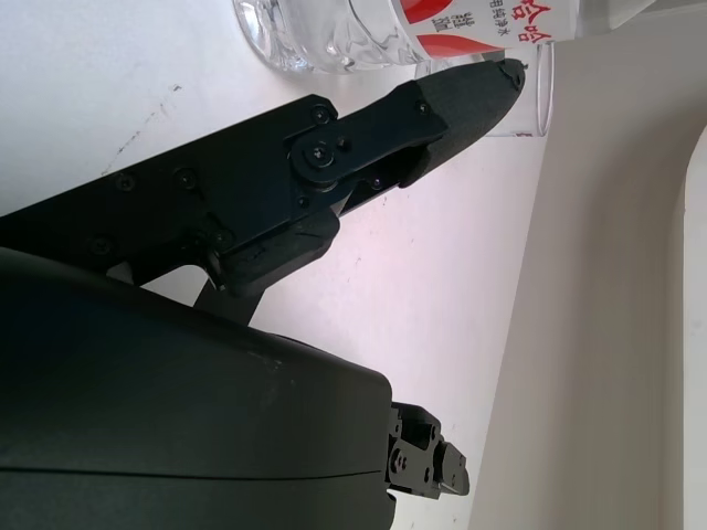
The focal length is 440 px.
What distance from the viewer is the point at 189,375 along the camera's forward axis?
61 mm

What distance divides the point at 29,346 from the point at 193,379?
0.02 m

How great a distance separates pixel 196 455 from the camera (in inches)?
2.42

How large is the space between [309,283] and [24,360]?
0.18m

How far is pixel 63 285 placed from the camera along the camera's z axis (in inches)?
1.98

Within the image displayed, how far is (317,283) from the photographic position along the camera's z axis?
0.773 feet

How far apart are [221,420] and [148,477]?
12mm

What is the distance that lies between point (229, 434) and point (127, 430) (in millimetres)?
16

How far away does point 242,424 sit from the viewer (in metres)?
0.07

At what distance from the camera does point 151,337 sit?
5.7cm

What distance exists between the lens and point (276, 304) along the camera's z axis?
0.682 feet

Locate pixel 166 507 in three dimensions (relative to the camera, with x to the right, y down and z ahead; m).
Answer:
(-0.026, 0.032, 0.058)

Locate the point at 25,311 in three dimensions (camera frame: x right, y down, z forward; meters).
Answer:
(-0.037, 0.005, 0.047)

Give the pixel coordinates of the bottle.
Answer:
[377, 28]

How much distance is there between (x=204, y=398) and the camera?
6.3cm
